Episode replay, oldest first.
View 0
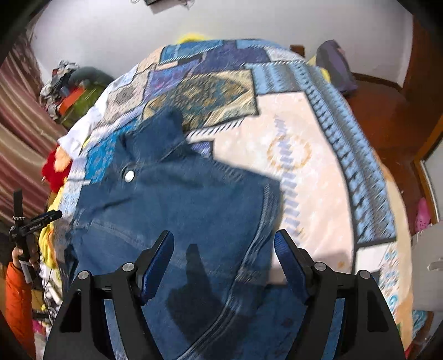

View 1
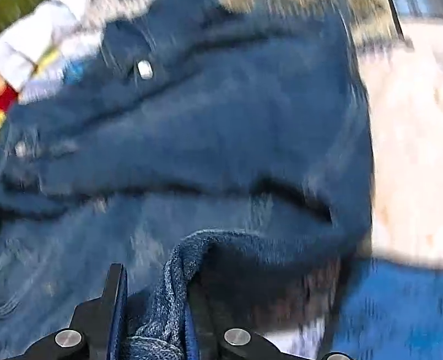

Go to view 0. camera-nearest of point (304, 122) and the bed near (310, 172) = The bed near (310, 172).
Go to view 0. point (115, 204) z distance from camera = 0.27 metres.
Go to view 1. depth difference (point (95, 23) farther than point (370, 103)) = 0.31 metres.
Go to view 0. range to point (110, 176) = 0.31 metres.
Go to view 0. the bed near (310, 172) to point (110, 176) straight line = 0.37 metres.
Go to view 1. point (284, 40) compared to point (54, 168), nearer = Point (284, 40).
